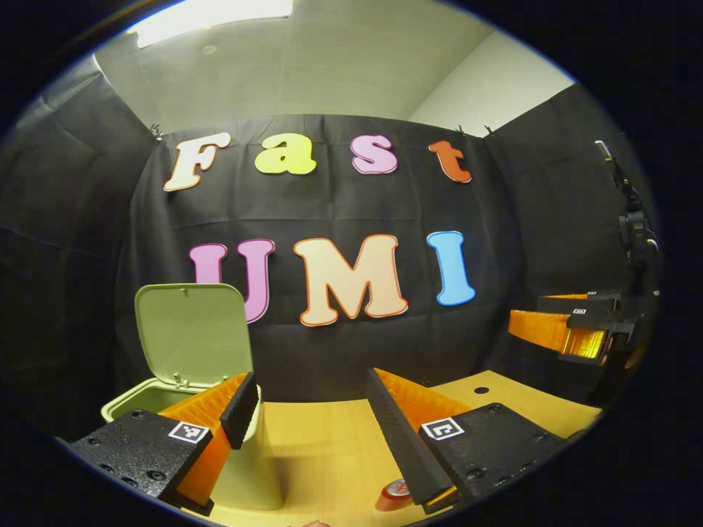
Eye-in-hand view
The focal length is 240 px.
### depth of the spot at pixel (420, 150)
0.865 meters

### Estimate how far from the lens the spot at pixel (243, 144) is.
0.741 meters

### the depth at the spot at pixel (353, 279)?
0.717 meters

